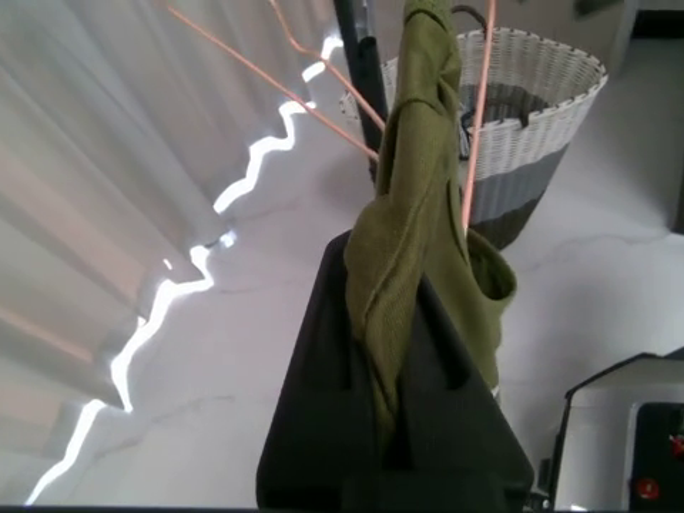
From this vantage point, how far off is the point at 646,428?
Roughly 29.8 inches from the viewpoint.

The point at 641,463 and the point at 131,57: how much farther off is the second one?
11.8 inches more distance.

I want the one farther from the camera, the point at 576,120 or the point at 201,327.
Probably the point at 201,327.

